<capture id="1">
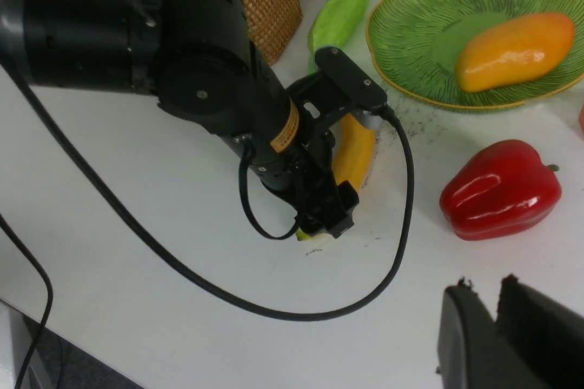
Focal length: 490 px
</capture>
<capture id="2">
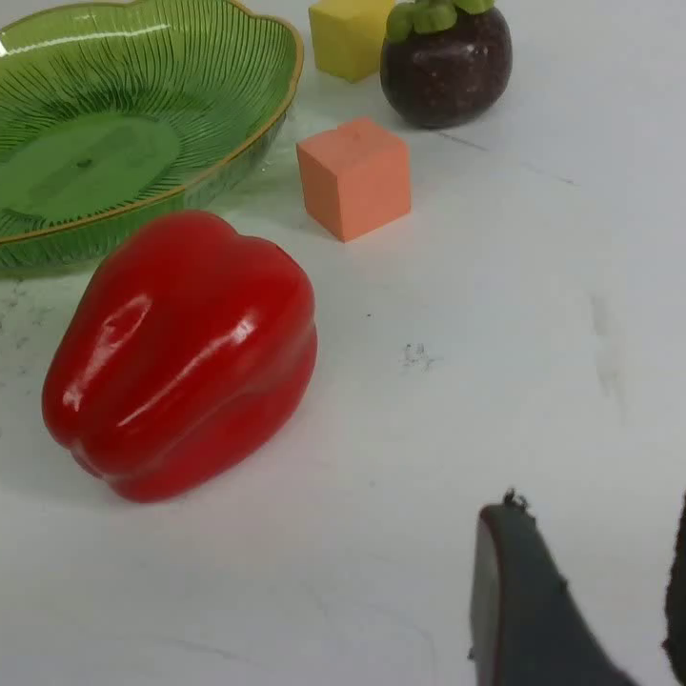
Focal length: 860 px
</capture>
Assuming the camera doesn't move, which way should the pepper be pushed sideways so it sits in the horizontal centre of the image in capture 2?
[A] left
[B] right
B
